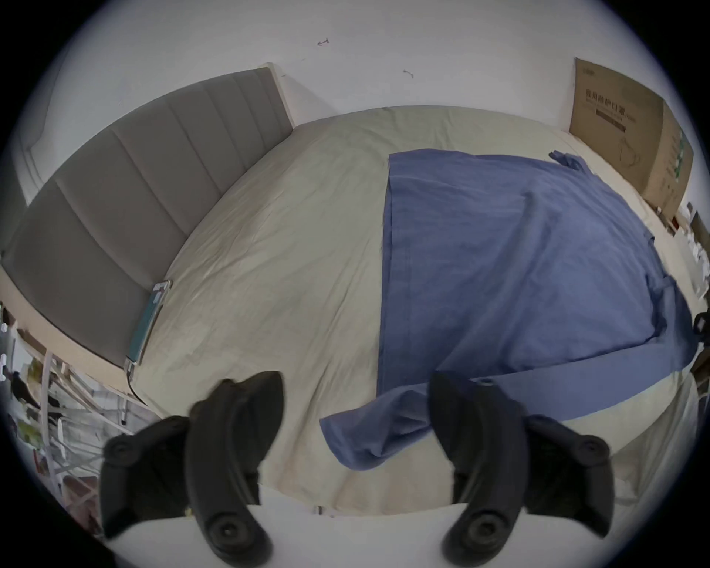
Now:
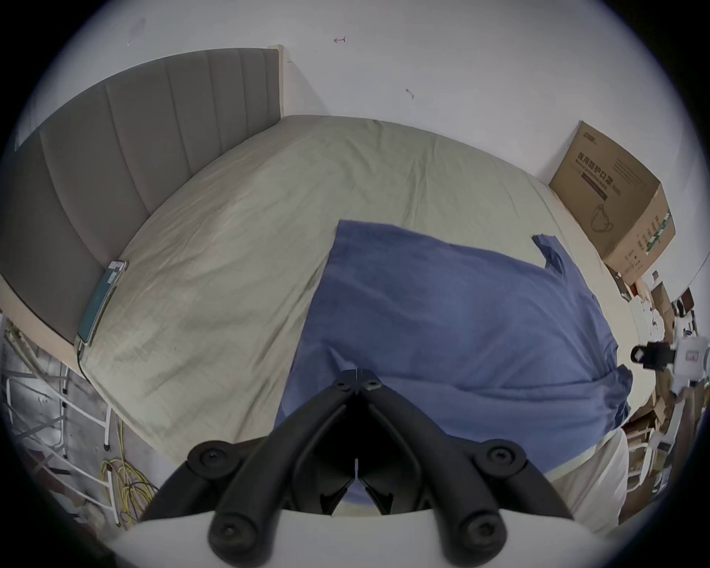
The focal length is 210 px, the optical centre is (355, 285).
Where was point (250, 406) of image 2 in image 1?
[316, 393]
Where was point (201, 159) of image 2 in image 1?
[227, 179]
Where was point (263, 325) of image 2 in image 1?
[322, 303]
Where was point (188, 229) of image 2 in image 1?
[229, 237]
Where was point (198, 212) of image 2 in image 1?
[235, 221]
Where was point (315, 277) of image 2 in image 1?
[368, 247]
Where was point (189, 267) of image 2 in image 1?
[235, 268]
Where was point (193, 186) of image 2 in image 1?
[225, 202]
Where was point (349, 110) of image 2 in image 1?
[356, 105]
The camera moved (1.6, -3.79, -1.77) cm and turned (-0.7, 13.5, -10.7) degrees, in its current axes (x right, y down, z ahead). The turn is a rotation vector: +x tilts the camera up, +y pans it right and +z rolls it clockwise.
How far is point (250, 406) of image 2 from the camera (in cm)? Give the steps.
Same point in image 1: (316, 393)
Lens distortion: too large to triangulate
Estimated depth ≈ 16.1 cm
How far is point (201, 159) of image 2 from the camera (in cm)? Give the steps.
Same point in image 1: (227, 179)
Lens distortion: too large to triangulate
Estimated depth ≈ 40.2 cm
